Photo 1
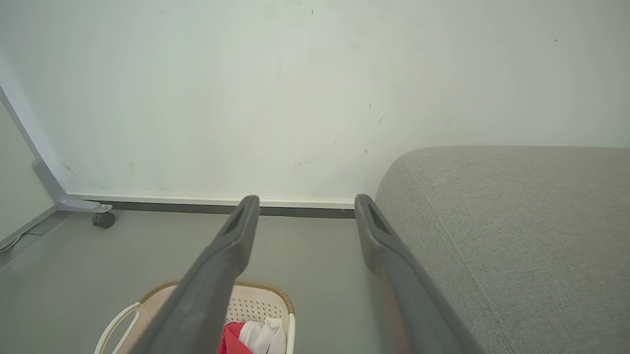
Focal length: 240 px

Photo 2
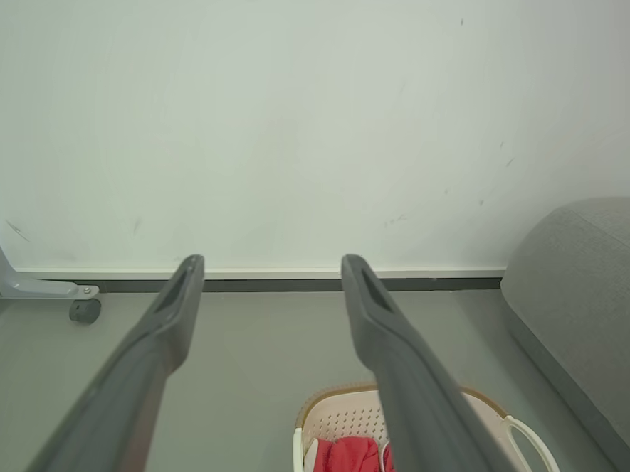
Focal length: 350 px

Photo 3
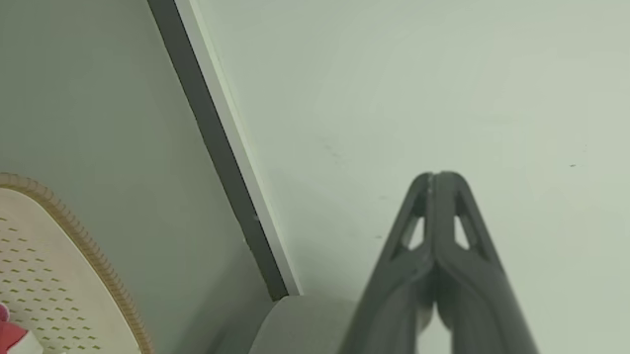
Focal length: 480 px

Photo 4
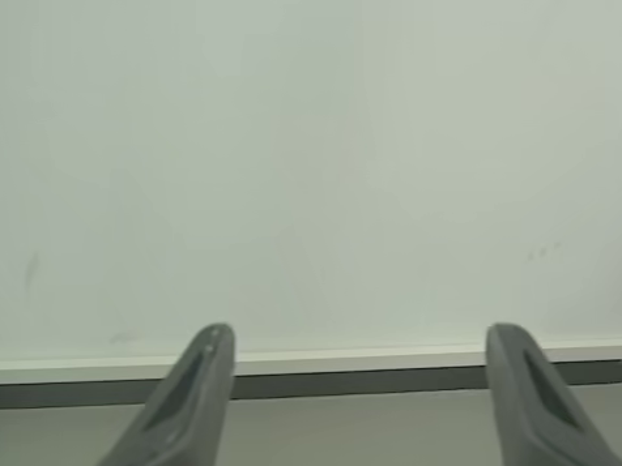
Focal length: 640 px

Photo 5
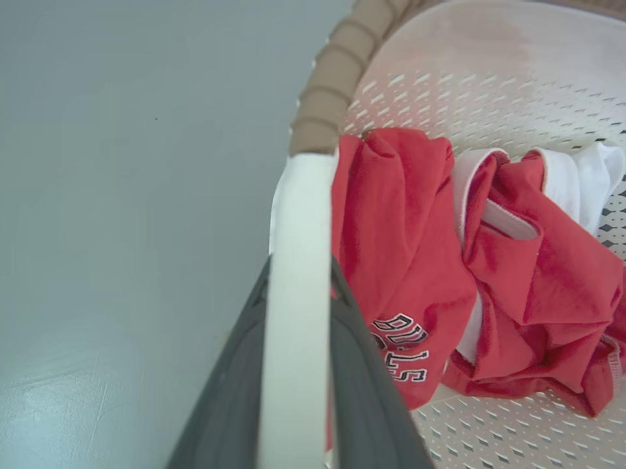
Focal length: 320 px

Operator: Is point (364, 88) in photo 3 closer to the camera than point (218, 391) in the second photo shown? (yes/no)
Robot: no
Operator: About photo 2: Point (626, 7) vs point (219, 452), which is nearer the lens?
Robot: point (219, 452)
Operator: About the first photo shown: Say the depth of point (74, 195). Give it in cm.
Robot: 84.0 cm
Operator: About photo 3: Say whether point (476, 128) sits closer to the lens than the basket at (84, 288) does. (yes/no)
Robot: no
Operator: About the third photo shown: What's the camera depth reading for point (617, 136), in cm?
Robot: 59.5 cm
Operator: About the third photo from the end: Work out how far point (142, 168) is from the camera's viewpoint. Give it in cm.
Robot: 71.0 cm
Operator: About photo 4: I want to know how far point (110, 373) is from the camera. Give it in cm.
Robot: 72.9 cm
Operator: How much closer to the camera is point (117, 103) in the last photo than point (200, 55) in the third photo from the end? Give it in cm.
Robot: 53.9 cm
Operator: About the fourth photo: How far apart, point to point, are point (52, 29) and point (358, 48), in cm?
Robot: 26.5 cm
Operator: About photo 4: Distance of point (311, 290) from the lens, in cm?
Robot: 70.5 cm
